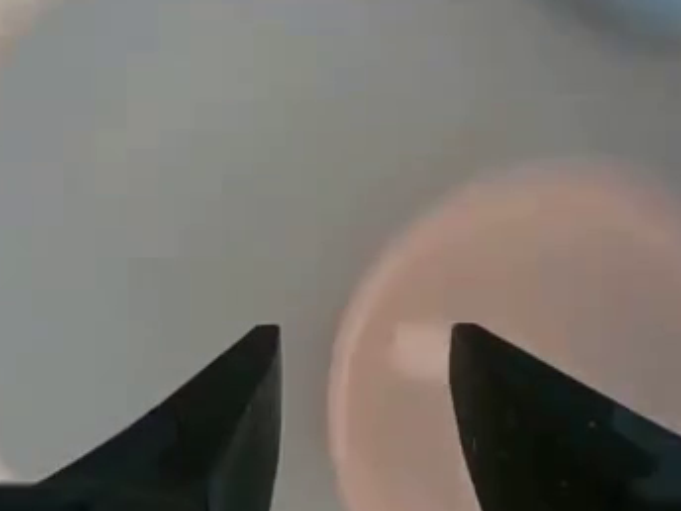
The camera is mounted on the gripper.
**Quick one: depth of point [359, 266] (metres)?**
0.290 metres

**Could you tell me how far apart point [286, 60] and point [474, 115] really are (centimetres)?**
9.3 centimetres

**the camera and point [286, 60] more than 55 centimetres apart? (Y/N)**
N

